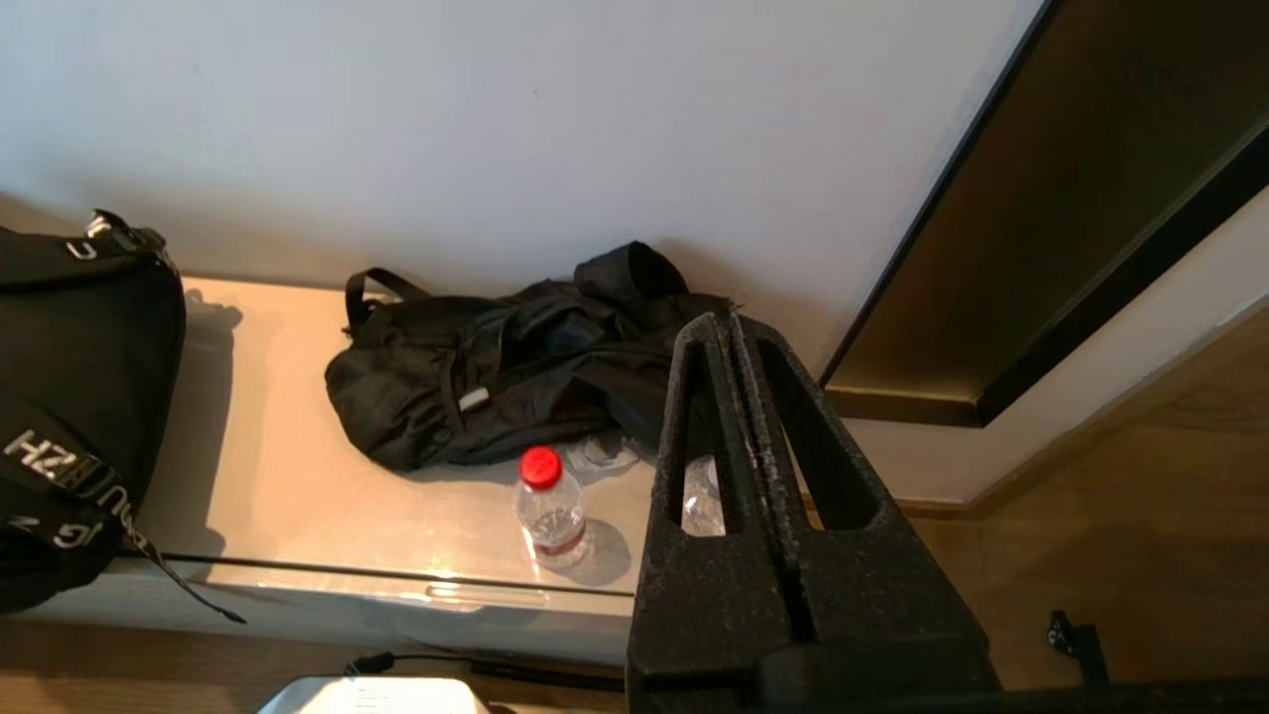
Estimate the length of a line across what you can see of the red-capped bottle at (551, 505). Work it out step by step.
Physical size ≈ 5.9 cm
Endpoints: (516, 510), (582, 501)
Apparent size = sqrt((582 - 516)^2 + (510 - 501)^2) = 67 px
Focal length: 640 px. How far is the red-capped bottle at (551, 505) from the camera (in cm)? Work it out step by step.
Distance = focal length * physical size / apparent size = 640 * 5.9 / 67 = 56.4 cm
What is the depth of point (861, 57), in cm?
55.9
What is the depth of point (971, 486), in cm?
160.5
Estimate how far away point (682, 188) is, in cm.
70.5
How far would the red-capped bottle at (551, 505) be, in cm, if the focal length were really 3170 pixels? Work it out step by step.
Distance = focal length * physical size / apparent size = 3170 * 5.9 / 67 = 279.1 cm
